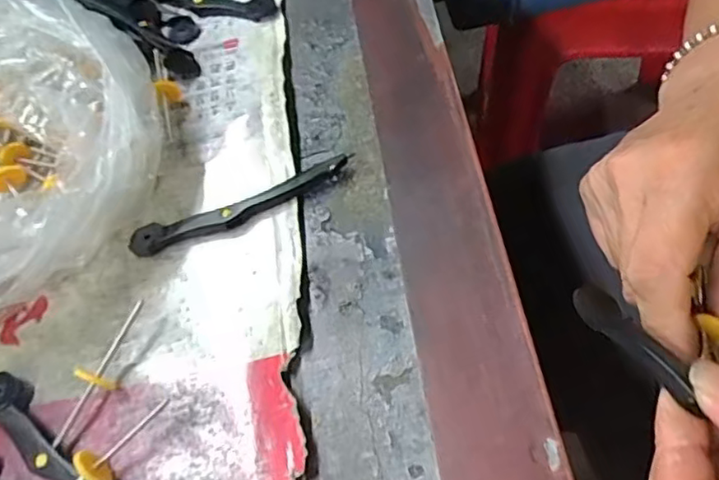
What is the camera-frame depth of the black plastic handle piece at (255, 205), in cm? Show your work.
Edges: (128, 247), (343, 170)
Physical size parallel to the image plane ≈ 11.5 cm
Size in the image = √((343 − 128)² + (247 − 170)²) = 228 px
Focal length ≈ 630 px
Depth = focal length × physical size ÷ size in the image = 630 × 11.5 ÷ 228 = 31.8 cm
